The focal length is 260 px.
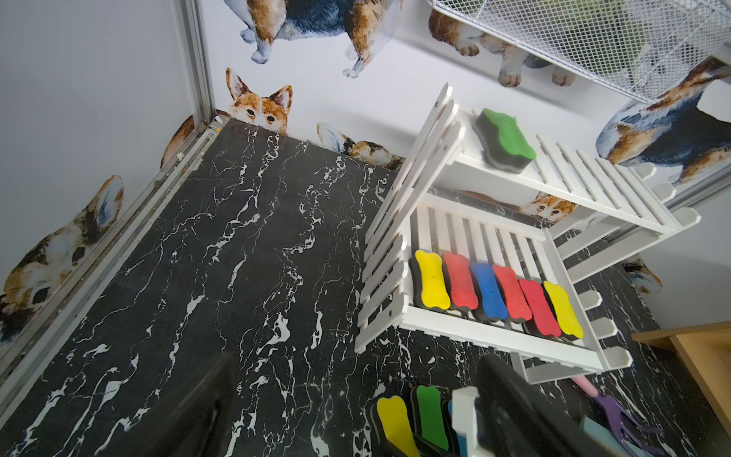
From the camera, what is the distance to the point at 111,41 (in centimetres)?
34.5

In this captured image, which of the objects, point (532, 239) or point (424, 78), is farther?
point (424, 78)

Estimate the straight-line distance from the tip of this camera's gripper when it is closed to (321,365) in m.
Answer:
0.300

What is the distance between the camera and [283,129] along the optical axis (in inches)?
24.97

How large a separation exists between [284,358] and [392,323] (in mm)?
170

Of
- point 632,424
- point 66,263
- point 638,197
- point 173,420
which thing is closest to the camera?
point 173,420

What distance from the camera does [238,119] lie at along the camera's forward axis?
629mm

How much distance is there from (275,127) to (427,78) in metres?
0.368

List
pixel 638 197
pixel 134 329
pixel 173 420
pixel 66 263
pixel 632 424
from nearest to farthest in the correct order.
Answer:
pixel 173 420 → pixel 638 197 → pixel 134 329 → pixel 66 263 → pixel 632 424

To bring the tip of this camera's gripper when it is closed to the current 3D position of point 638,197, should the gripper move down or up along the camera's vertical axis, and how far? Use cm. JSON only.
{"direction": "up", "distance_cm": 7.8}

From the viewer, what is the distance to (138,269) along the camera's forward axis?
363 mm

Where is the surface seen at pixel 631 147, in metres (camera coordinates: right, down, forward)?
(0.624, -0.162, 0.579)

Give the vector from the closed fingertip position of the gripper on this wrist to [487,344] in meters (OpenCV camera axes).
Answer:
(0.150, 0.080, 0.198)

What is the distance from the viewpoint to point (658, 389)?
504mm

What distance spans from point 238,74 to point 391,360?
1.987ft

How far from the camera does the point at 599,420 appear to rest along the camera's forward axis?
432 millimetres

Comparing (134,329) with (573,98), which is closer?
(134,329)

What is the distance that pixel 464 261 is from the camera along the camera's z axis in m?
0.340

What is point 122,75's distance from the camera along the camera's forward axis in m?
0.377

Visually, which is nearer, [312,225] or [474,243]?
[474,243]

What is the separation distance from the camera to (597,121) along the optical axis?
54.6 cm

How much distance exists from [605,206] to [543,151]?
8.3 centimetres

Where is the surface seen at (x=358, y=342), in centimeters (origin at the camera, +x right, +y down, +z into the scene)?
(0.1, 16.5, 37.7)

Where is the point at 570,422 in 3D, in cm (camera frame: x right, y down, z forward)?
(5.1, 4.4, 6.0)

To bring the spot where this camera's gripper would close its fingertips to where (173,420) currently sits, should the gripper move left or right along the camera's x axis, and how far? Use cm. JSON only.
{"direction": "left", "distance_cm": 5.0}

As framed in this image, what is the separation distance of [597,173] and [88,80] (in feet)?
2.113

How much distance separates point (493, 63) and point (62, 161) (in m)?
0.689
